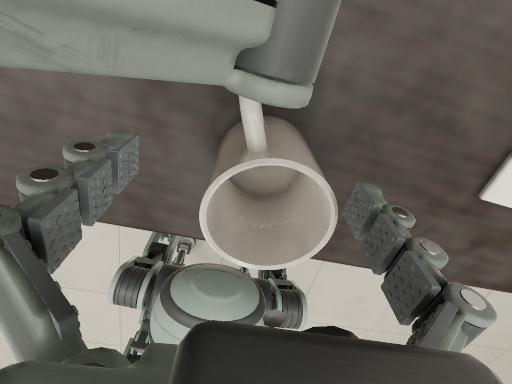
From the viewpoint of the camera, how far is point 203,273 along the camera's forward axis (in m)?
0.588

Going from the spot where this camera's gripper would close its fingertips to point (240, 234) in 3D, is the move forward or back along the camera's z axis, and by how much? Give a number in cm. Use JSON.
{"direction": "forward", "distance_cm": 5.2}

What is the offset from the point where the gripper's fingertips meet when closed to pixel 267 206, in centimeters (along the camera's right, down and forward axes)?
(1.4, 2.1, 9.0)

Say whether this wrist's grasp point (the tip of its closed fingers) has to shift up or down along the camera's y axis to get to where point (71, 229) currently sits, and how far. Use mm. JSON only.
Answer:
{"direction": "down", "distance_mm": 21}

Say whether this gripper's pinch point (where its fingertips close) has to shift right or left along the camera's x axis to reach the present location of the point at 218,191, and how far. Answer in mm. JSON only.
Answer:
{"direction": "left", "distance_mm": 25}

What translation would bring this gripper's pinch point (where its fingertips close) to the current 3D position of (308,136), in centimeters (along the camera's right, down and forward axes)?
(4.8, -3.8, 8.1)

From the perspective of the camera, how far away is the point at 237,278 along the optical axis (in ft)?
1.969

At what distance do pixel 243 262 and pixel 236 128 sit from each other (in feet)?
0.325

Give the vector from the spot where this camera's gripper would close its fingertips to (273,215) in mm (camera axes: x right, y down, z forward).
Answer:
(18, 28, 78)

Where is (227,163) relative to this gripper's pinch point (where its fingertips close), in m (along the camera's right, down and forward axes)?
(-0.012, -0.007, 0.005)

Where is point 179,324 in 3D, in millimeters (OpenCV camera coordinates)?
(-148, 256, 529)

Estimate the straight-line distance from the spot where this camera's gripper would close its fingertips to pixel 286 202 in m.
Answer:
0.092

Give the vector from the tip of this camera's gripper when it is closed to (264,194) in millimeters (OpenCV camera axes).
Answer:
(11, 11, 103)

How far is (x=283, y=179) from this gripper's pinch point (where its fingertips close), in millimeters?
99

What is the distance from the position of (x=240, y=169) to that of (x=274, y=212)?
0.094 metres

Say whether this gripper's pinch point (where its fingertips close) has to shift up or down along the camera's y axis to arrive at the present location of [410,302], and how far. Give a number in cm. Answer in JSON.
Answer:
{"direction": "down", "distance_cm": 4.8}

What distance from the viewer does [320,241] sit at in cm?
17.2

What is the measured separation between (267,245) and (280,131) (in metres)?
0.081

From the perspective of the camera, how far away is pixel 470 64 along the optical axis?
0.203 metres

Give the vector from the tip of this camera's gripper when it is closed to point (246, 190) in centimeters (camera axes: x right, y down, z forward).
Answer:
(-0.5, 0.7, 10.0)
